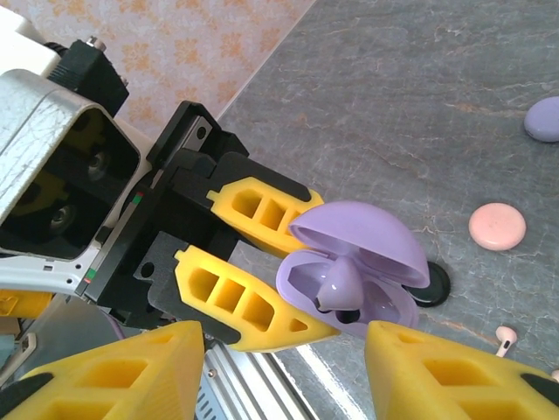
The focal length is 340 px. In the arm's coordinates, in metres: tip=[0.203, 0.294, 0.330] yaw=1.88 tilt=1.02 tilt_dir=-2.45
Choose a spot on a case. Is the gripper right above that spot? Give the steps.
Case: at (367, 227)
Where the gripper would land: (448, 363)
Offset right in the picture ≈ 0.023 m (measured parallel to the ground, though from here the point appears left of the landing spot)
Offset up in the picture ≈ 0.033 m
Picture right, in the arm's axes = (cos(yaw), sin(yaw)) = (cos(1.88), sin(1.88)) = (-0.304, 0.953)
Picture up, in the arm's axes = (-sin(yaw), cos(yaw)) = (-0.953, -0.304)
Move = offset right * picture right + offset up * picture up = 0.023 * (-0.304, 0.953) + 0.033 * (-0.953, -0.304) = (-0.038, 0.012) m
Target = tip + move = (0.203, 0.294) + (-0.038, 0.012) = (0.165, 0.306) m
Distance to move = sqrt((-0.038)^2 + 0.012^2) = 0.040 m
Lined up (within 0.02 m)? 0.040 >= 0.02, so no
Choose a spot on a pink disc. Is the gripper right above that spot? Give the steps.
Pink disc: at (498, 226)
Where the gripper would land: (448, 363)
Offset right in the picture ≈ 0.074 m
Offset up in the picture ≈ 0.123 m
Picture right, in the arm's axes = (cos(yaw), sin(yaw)) = (cos(1.88), sin(1.88)) = (-0.304, 0.953)
Picture up, in the arm's axes = (-sin(yaw), cos(yaw)) = (-0.953, -0.304)
Move = offset right * picture right + offset up * picture up = 0.074 * (-0.304, 0.953) + 0.123 * (-0.953, -0.304) = (-0.140, 0.033) m
Target = tip + move = (0.203, 0.294) + (-0.140, 0.033) = (0.063, 0.327) m
Distance to move = sqrt((-0.140)^2 + 0.033^2) = 0.144 m
Lined up (within 0.02 m)? 0.144 >= 0.02, so no
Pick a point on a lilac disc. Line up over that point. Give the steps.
Lilac disc: at (546, 117)
Where the gripper would land: (448, 363)
Offset right in the picture ≈ 0.145 m
Offset up in the picture ≈ 0.229 m
Picture right, in the arm's axes = (cos(yaw), sin(yaw)) = (cos(1.88), sin(1.88)) = (-0.304, 0.953)
Picture up, in the arm's axes = (-sin(yaw), cos(yaw)) = (-0.953, -0.304)
Move = offset right * picture right + offset up * picture up = 0.145 * (-0.304, 0.953) + 0.229 * (-0.953, -0.304) = (-0.262, 0.069) m
Target = tip + move = (0.203, 0.294) + (-0.262, 0.069) = (-0.059, 0.363) m
Distance to move = sqrt((-0.262)^2 + 0.069^2) = 0.271 m
Lined up already (within 0.02 m)? 0.271 >= 0.02, so no
